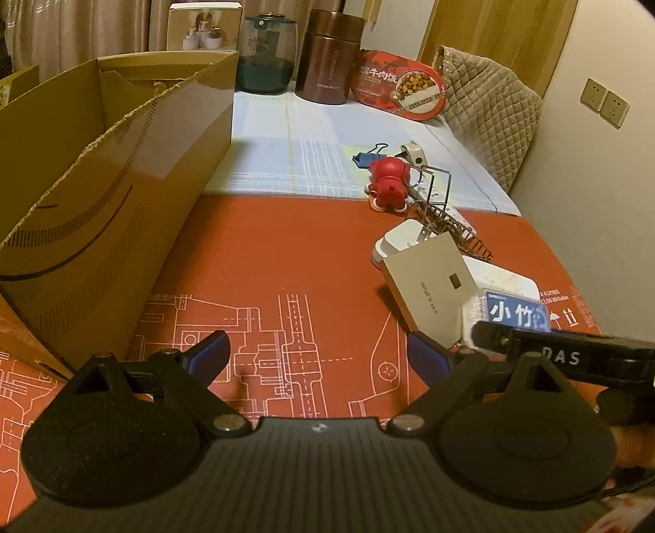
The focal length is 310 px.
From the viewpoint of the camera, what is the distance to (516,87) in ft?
2.033

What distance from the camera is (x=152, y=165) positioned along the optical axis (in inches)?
6.67

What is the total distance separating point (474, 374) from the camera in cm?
7.5

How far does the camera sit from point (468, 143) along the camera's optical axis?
72.6 centimetres

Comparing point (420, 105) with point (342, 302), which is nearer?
point (342, 302)

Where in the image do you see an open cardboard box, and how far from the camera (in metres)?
[102,197], 0.120 metres

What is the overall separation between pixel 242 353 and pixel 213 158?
0.218 m

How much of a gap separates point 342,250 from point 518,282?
0.630ft

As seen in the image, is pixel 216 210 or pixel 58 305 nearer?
pixel 58 305

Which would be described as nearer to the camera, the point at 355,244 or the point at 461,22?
the point at 355,244

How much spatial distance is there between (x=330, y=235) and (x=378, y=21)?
3.023ft

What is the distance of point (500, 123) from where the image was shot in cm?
69.1

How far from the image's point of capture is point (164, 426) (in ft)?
0.176

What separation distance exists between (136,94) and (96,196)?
0.296 metres

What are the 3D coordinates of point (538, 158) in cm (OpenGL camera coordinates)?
(72.4, 33.5, -77.6)

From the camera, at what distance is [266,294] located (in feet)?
0.754

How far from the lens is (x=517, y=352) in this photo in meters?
0.140

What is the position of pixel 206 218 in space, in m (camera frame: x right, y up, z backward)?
(-0.107, 0.039, -0.275)
